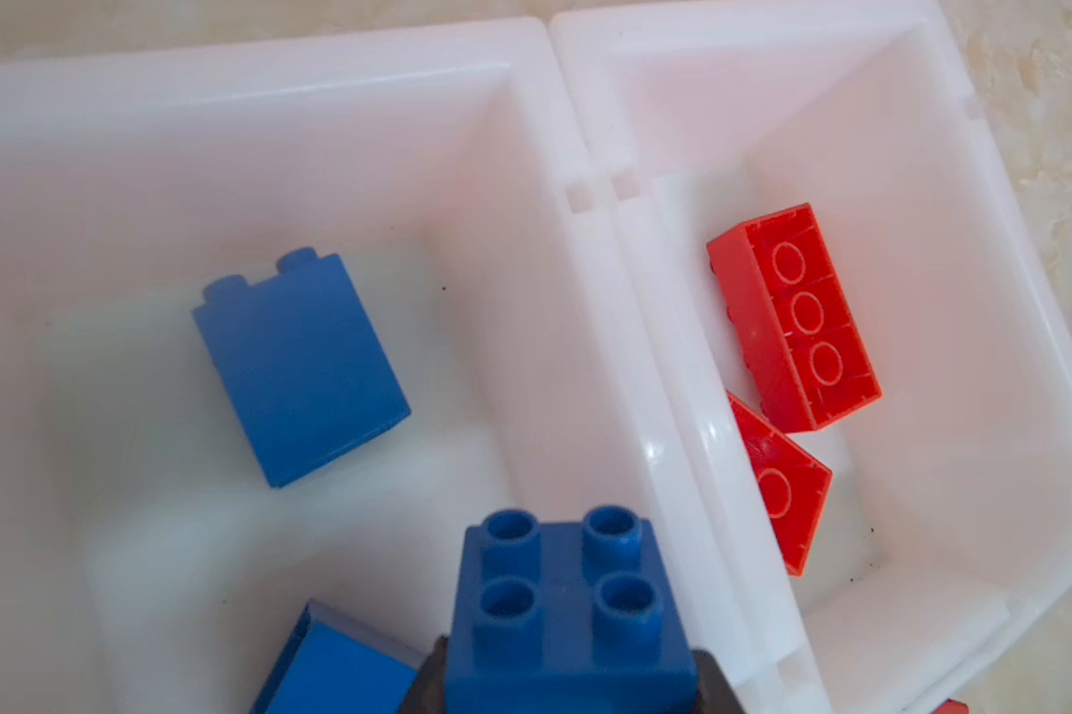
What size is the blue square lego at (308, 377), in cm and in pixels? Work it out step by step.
True span ≈ 3.9 cm
Opposite edges: (263, 281), (343, 453)
Span in pixels = √((343 − 263)² + (453 − 281)²) = 190 px
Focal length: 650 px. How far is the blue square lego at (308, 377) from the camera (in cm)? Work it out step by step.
Distance from the camera = focal length × true span ÷ span in pixels = 650 × 3.9 ÷ 190 = 13.3 cm
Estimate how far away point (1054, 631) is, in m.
0.252
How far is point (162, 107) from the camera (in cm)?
9.8
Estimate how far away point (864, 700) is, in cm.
16.3
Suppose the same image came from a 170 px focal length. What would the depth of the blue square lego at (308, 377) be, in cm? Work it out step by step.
Distance from the camera = focal length × true span ÷ span in pixels = 170 × 3.9 ÷ 190 = 3.5 cm
